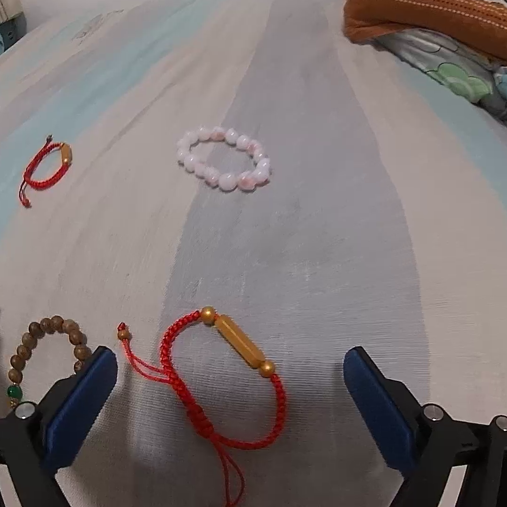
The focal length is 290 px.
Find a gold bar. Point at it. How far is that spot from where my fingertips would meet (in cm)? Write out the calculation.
Where the fingertips would meet: pixel (235, 351), depth: about 12.9 cm
Gold bar: pixel (226, 326), depth: about 13.6 cm
Ahead = object depth - fingertip depth = 13.6 - 12.9 = 0.7 cm
Right of the fingertips: about -0.4 cm
Down from the fingertips: about -1.0 cm
Total distance = sqrt(ahead^2 + right^2 + down^2) = sqrt(0.7^2 + (-0.4)^2 + (-1.0)^2) = 1.3 cm
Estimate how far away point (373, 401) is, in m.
0.08
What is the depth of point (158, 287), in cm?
15.2
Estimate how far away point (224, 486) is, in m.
0.10
